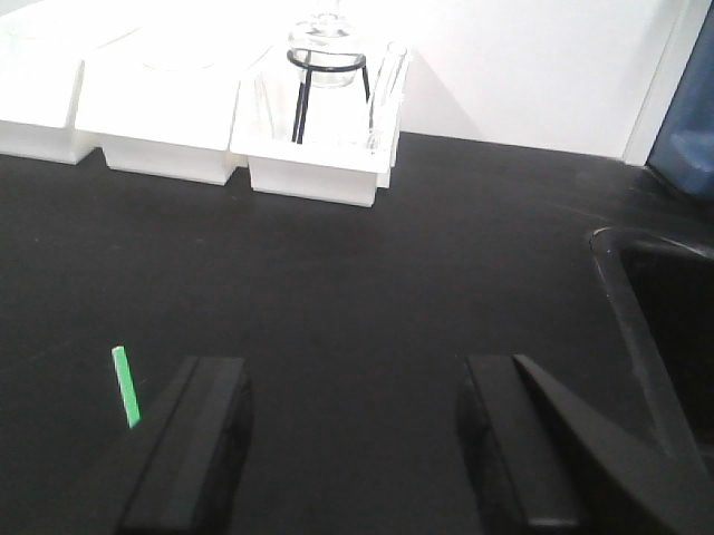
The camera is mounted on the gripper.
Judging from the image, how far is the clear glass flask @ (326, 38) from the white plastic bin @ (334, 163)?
12.2 cm
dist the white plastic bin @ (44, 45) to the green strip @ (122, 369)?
46.3 cm
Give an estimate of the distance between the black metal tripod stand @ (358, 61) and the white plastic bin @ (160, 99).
20.5 cm
